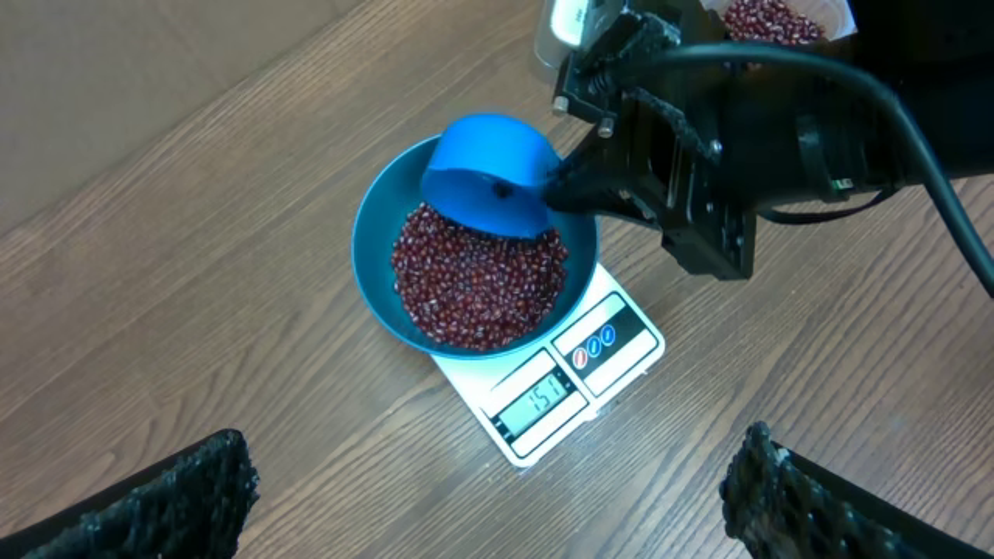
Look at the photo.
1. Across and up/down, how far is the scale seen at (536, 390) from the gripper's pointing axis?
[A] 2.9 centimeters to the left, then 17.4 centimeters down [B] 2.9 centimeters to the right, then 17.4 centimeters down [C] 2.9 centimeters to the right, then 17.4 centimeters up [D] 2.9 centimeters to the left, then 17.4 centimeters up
[B]
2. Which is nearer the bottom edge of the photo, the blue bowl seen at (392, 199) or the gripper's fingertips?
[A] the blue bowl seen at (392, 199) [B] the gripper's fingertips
[B]
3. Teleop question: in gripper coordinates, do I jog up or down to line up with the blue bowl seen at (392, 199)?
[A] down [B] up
[A]
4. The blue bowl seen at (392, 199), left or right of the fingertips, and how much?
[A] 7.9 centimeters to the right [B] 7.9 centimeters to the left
[B]
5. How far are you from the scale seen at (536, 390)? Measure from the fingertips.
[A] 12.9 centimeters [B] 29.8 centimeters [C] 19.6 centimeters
[B]
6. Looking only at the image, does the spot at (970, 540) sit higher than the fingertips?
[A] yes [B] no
[B]
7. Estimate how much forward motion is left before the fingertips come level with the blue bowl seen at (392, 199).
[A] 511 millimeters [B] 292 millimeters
[B]
